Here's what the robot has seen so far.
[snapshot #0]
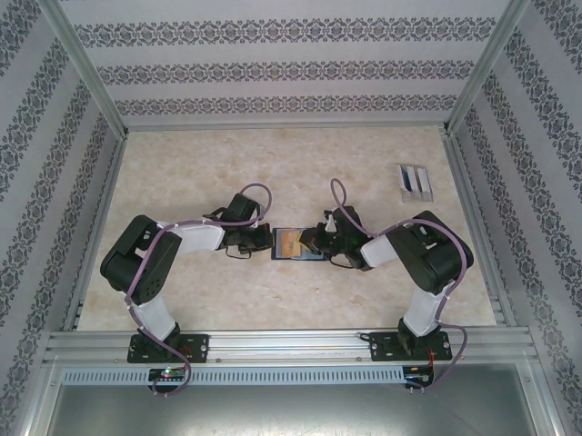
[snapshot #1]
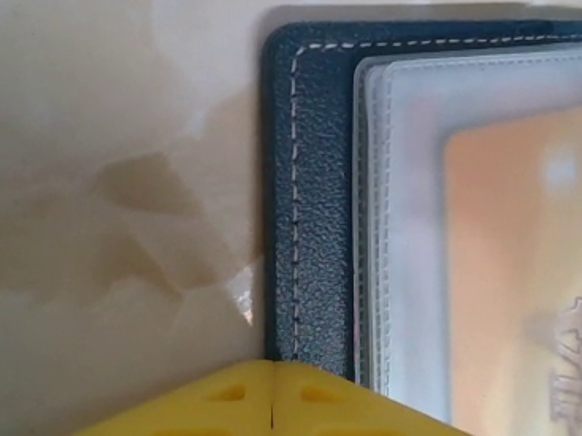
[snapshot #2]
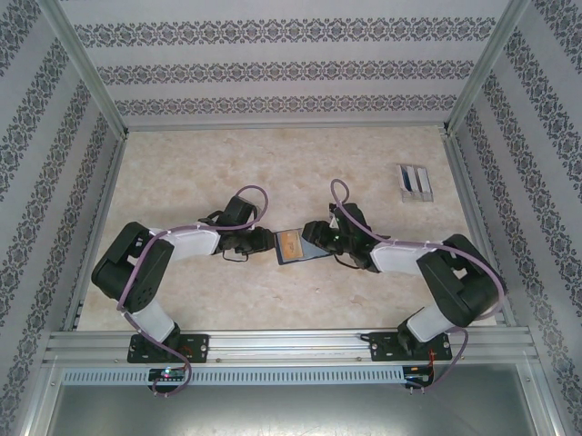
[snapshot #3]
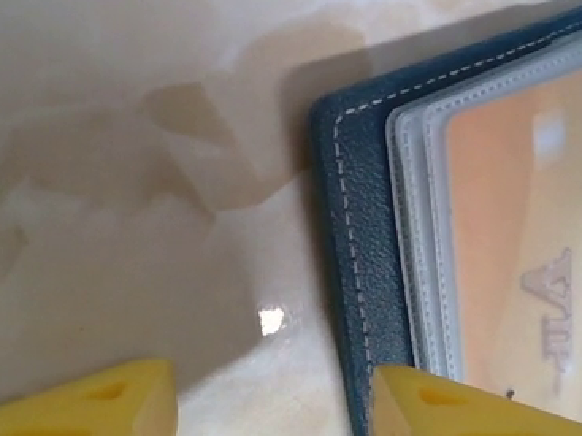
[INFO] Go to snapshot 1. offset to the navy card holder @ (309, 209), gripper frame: 0.5 cm right; 2.7 cm up; 0.8 cm forward
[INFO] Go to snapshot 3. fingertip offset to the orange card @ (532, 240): 5.1 cm right; 0.5 cm up; 3.4 cm forward
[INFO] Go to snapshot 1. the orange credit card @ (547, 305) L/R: right
